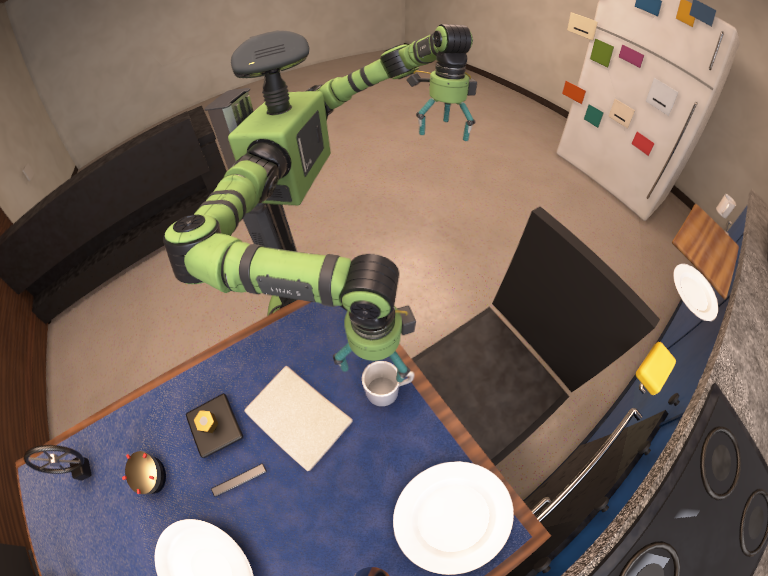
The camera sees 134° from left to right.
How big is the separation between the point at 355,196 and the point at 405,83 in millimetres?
2498

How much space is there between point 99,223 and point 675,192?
5.221m

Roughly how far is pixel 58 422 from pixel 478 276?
2.951m

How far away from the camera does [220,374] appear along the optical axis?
2.535 feet

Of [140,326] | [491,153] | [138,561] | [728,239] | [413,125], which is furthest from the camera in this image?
[413,125]

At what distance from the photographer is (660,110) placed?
158.3 cm

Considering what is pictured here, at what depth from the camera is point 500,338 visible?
109.1 centimetres

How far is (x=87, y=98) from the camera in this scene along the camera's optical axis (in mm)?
2655

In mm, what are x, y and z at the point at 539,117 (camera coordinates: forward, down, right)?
(3239, -2023, 1845)

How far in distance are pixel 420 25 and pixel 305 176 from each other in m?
5.586

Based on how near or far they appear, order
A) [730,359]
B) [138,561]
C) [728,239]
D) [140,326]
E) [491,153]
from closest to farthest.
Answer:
[138,561]
[730,359]
[728,239]
[140,326]
[491,153]

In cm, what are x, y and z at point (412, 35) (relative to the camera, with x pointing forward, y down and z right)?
(468.3, -453.8, 51.2)

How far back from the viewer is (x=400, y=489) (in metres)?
0.618

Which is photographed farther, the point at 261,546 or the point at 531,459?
the point at 531,459

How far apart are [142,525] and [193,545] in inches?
6.78

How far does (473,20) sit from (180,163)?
14.444ft

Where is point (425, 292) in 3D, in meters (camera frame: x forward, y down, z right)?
(1.836, 0.025, 0.233)

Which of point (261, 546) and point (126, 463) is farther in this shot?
point (126, 463)

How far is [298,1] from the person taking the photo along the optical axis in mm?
3483

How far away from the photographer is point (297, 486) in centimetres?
62.0

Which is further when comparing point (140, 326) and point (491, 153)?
point (491, 153)

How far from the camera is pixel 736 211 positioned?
1.880 meters

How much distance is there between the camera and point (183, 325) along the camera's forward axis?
1723 millimetres
